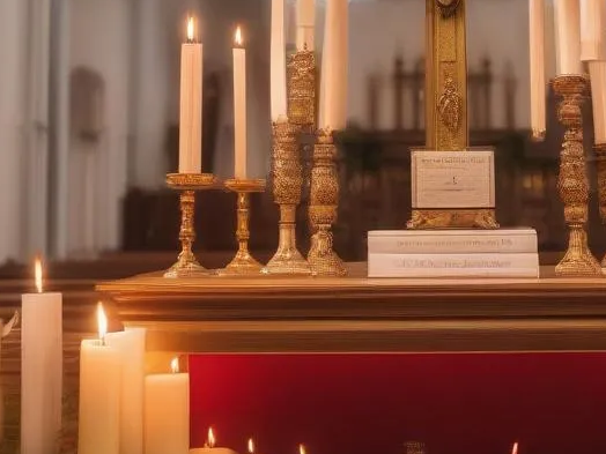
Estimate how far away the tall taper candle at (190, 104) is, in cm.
249.2
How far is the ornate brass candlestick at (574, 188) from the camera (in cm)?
235.9
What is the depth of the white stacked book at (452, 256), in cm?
235.5
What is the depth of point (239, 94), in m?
2.633
